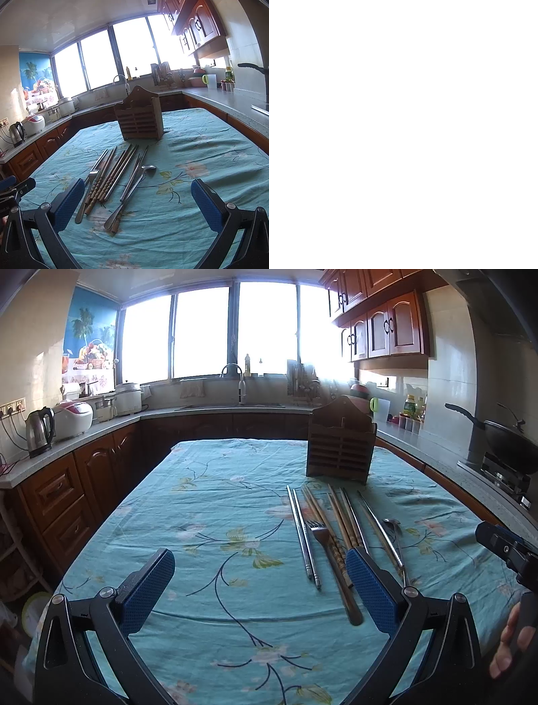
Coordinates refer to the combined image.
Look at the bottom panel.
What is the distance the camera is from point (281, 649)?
0.13m

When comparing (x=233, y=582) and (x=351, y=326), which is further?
(x=351, y=326)

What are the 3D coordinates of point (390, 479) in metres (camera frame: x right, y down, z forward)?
(0.328, -0.025, 0.442)

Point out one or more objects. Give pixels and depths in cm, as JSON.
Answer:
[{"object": "floral tablecloth", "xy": [202, 510], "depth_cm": 32.1}]

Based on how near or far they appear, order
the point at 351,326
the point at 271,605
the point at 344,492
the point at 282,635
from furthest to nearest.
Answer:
the point at 351,326, the point at 344,492, the point at 271,605, the point at 282,635

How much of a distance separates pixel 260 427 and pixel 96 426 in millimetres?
1202

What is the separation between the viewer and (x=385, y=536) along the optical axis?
25.5 centimetres

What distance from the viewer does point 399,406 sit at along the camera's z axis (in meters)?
1.24

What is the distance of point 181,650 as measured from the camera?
4.93 inches

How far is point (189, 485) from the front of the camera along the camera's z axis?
399mm

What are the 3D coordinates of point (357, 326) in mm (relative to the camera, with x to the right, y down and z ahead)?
(814, -1339, 1155)

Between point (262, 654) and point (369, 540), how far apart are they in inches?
8.19

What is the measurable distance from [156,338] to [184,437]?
138.3 cm

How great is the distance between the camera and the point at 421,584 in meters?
0.17

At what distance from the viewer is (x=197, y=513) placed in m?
0.31

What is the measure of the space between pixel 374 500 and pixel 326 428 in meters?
0.17

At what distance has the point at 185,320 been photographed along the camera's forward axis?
153.1 centimetres

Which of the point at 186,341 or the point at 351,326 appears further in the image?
the point at 186,341
